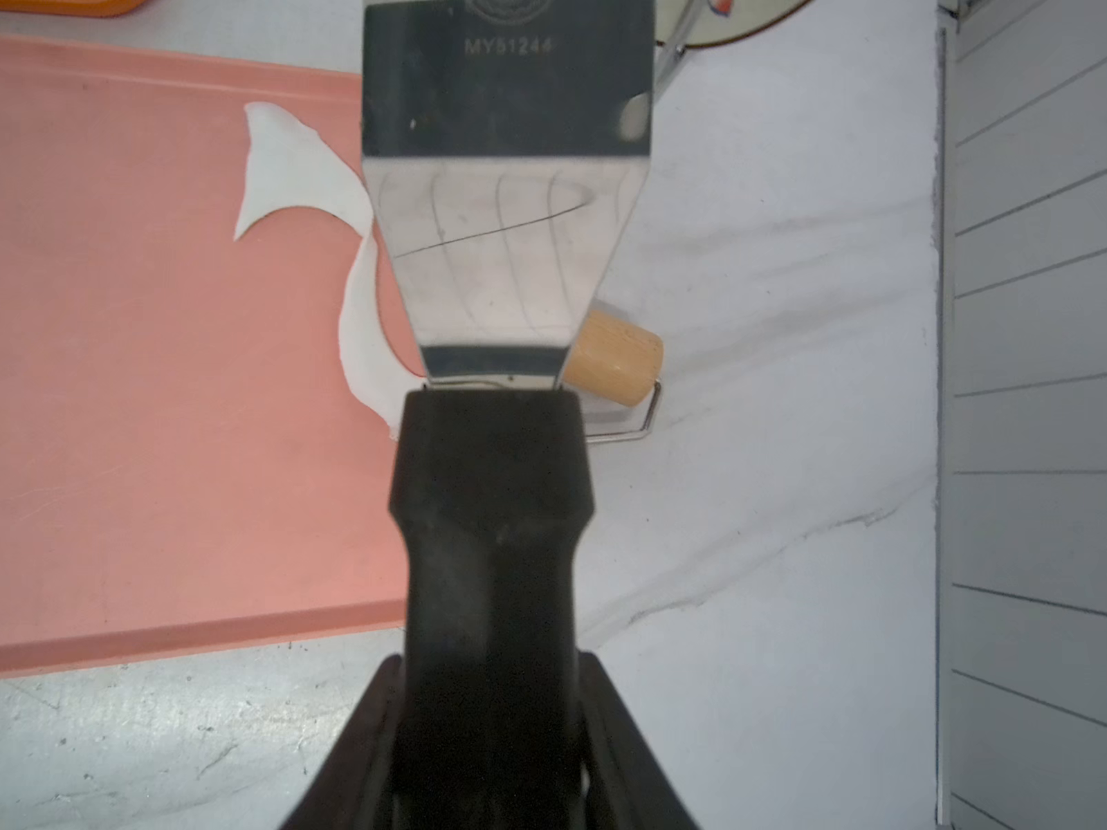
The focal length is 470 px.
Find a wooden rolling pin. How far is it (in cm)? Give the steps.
Position in the image: (612, 367)
Endpoints: (601, 396), (631, 324)
Size in pixels = √((631 − 601)² + (396 − 324)²) = 78 px
Actual size ≈ 3.8 cm
Depth = focal length × actual size ÷ size in pixels = 470 × 3.8 ÷ 78 = 22.9 cm
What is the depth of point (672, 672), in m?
0.262
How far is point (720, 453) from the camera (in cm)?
28.5
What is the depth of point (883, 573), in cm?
30.3
